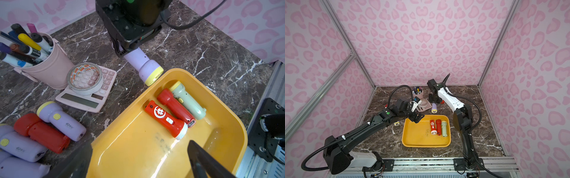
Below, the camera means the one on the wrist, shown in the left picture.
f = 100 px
fingertip offset to the pink pen cup @ (x=49, y=68): 0.206m to the left; 0.024m up; 0.161m forward
wrist-cam TCP alignment to the lilac flashlight @ (x=144, y=68): 0.010m to the right; 0.033m up
the pink calculator @ (x=86, y=97) separation from fingertips: 0.236m
fingertip-to-white emblem @ (x=160, y=112) lateral offset: 0.056m to the right
forward TCP travel left to the lilac flashlight @ (x=144, y=68): 0.129m
L/R of the tape roll @ (x=85, y=78) w.r.t. gripper: Left
the white emblem @ (x=160, y=112) forward separation from the jaw tips along the gripper's pointing direction: 0.153m
